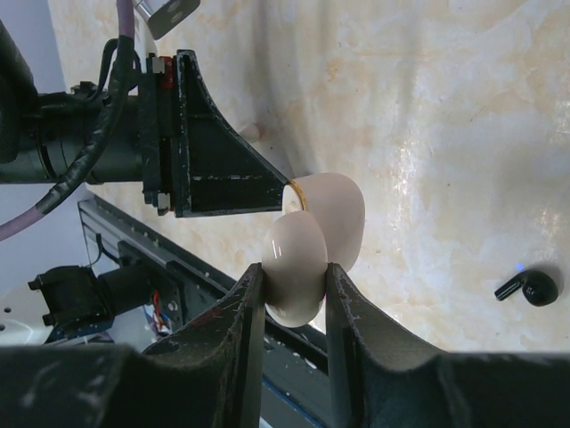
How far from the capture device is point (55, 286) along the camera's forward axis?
0.475m

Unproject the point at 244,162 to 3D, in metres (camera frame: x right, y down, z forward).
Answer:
(-0.026, -0.034, 0.257)

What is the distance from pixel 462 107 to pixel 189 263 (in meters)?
0.383

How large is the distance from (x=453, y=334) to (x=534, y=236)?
3.21 inches

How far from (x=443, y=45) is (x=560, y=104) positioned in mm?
64

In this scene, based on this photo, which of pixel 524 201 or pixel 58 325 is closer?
pixel 524 201

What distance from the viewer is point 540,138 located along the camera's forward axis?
0.170 meters

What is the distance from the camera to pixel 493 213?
0.194 m

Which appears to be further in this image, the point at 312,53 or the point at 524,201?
the point at 312,53

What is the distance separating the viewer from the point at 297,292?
128 mm

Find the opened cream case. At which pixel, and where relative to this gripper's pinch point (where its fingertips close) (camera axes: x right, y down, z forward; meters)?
[323,209], offset (0.009, -0.023, -0.004)

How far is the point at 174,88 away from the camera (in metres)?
0.238

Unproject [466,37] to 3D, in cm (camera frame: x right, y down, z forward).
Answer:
(9.0, -8.7, 18.4)

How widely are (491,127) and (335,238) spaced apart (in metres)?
0.106

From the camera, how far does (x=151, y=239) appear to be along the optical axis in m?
0.554

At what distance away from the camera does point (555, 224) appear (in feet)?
0.571

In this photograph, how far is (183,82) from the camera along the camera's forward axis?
0.235 m

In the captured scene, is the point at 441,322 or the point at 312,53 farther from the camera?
the point at 312,53
